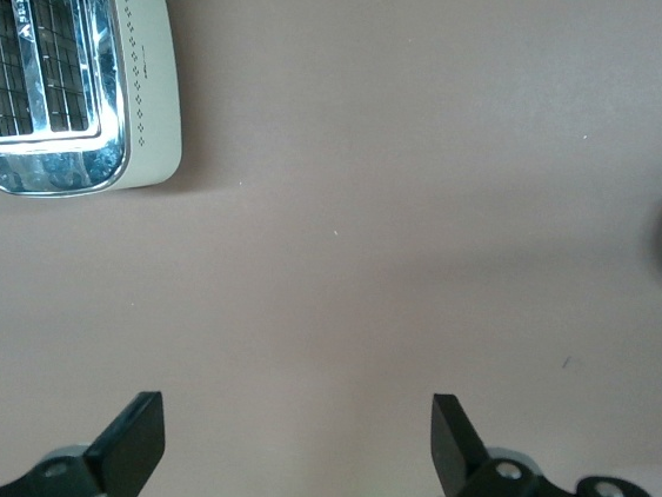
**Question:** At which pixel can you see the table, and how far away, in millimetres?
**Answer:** <298, 416>, 651 mm

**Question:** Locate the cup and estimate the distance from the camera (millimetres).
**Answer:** The camera can't see the cup from here.

